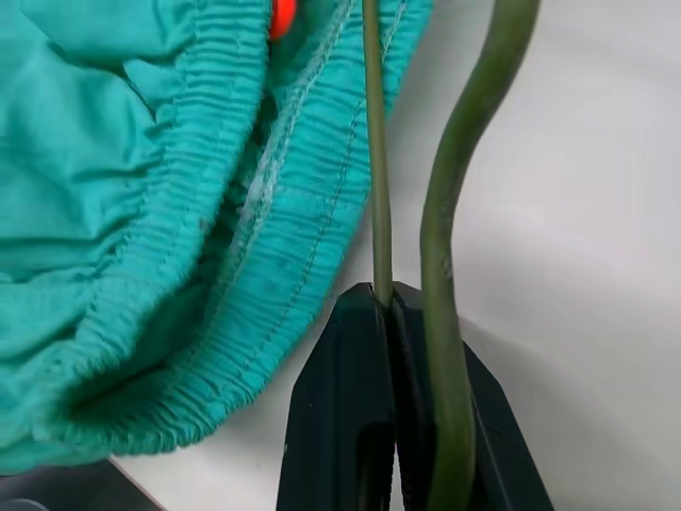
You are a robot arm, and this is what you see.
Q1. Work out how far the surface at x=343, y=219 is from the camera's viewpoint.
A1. 0.096 m

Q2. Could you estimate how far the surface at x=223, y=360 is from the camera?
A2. 0.086 m

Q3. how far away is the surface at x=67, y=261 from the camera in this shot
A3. 0.086 m

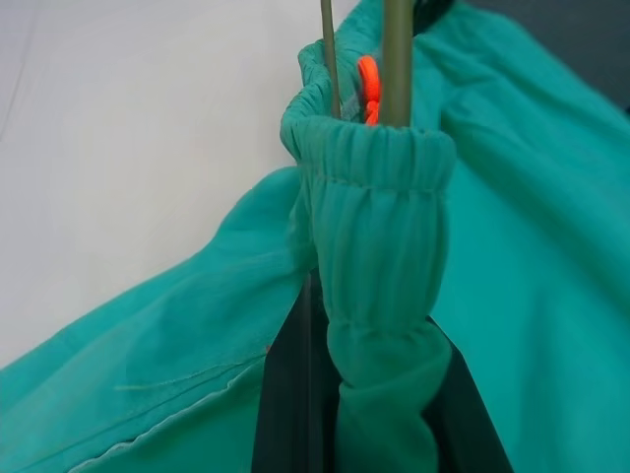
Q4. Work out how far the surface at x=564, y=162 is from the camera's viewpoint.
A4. 0.163 m

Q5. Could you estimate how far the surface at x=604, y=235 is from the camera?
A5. 0.144 m

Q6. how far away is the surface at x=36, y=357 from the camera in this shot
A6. 0.149 m

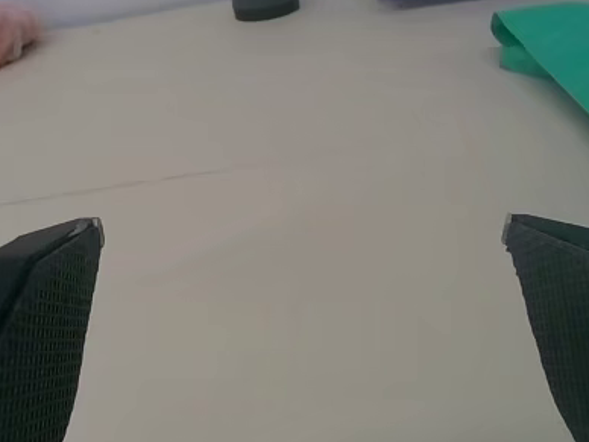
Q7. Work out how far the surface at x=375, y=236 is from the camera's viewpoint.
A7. 0.235 m

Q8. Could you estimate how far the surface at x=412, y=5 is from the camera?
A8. 0.505 m

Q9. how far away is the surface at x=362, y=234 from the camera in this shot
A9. 0.238 m

